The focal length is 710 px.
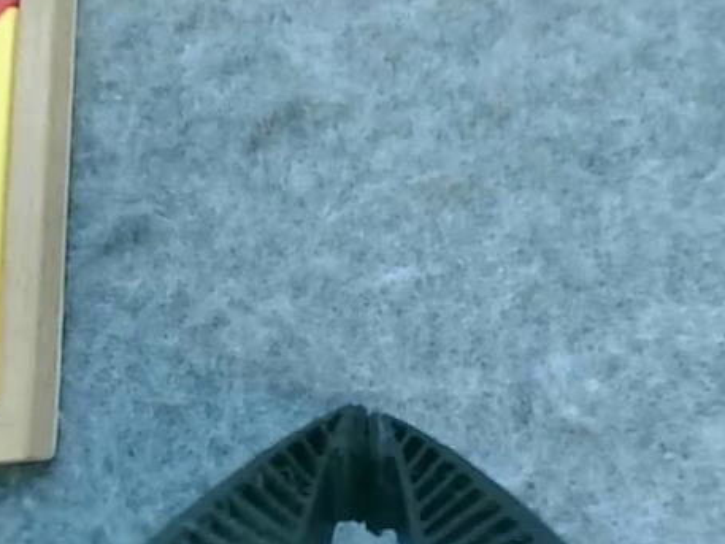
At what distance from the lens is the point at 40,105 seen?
0.170 meters

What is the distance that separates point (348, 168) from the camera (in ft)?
0.523

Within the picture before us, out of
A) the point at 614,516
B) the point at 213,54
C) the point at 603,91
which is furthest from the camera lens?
the point at 213,54

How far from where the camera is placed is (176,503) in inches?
5.85

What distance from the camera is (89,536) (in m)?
0.150

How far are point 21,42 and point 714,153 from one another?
0.158 meters

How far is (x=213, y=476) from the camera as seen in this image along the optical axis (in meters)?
0.148

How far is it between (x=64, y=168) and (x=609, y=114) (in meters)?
0.123

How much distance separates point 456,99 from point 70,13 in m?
0.097

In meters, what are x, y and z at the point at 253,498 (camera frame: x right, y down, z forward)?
(-0.016, 0.033, 0.105)

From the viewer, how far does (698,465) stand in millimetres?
130

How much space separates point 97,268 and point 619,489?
0.121 meters

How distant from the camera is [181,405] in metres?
0.154

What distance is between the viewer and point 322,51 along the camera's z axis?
0.552ft

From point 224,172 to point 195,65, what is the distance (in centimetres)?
2.9

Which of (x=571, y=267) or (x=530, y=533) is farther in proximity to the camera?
(x=571, y=267)

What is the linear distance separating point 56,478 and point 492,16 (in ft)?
0.454

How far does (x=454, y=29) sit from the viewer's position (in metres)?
0.163

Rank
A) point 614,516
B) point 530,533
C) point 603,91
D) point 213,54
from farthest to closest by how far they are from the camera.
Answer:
point 213,54 → point 603,91 → point 614,516 → point 530,533

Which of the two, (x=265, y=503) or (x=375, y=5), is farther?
(x=375, y=5)

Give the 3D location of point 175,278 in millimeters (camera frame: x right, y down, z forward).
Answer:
(-41, 1, 162)

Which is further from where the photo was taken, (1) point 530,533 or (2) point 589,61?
(2) point 589,61

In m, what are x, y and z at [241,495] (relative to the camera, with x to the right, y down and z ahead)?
(-0.017, 0.032, 0.104)
